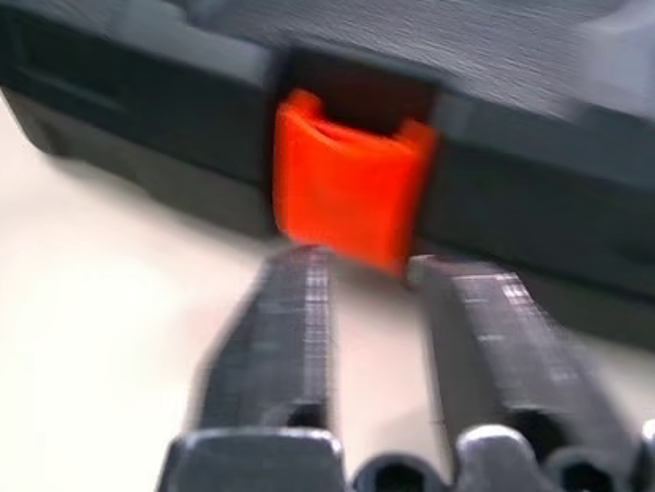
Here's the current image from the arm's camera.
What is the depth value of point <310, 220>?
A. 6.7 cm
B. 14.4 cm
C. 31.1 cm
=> B
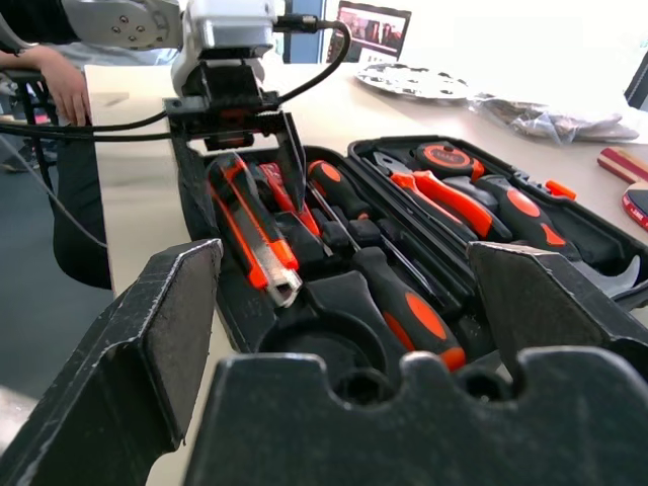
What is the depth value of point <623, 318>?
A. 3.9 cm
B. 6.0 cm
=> B
